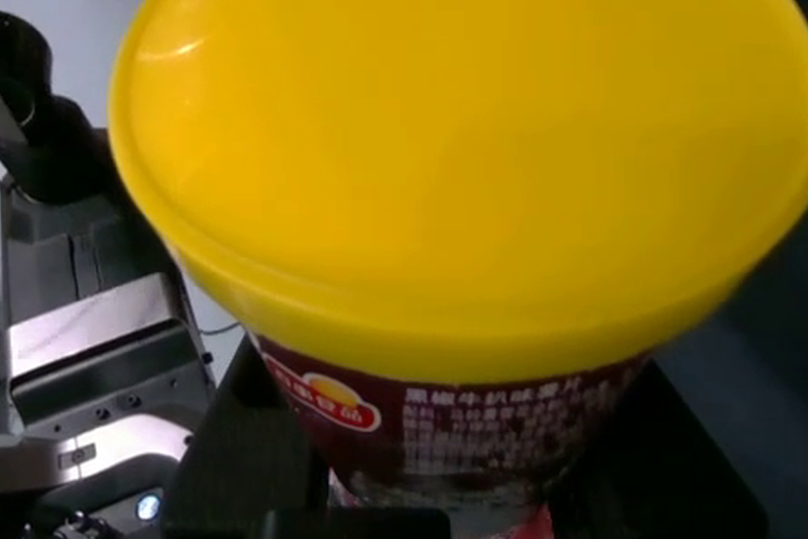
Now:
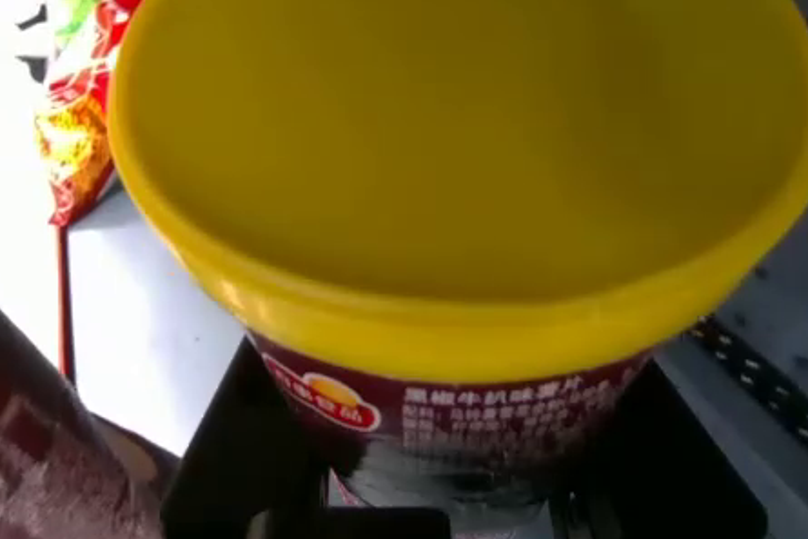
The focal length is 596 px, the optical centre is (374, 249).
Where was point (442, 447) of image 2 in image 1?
on the gripper
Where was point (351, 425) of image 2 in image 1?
on the gripper
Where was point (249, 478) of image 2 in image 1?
on the gripper
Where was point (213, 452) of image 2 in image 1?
on the gripper
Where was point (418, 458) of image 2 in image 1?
on the gripper
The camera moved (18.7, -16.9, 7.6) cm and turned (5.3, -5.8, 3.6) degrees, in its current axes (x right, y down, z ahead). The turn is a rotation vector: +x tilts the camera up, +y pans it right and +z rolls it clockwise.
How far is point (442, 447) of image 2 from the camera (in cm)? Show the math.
In image 1: it moves with the camera, so can't triangulate
Depth ≈ 6.3 cm
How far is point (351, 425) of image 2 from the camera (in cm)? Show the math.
In image 1: it moves with the camera, so can't triangulate
Depth ≈ 6.4 cm
